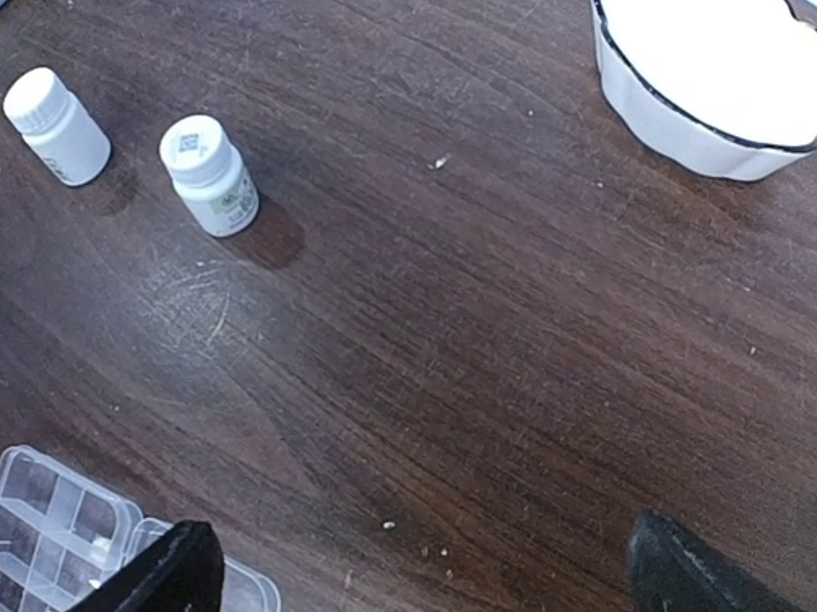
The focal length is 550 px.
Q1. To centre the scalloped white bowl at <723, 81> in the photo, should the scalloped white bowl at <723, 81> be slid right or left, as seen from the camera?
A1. Left.

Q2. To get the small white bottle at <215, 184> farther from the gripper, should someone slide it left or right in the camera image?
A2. Left.

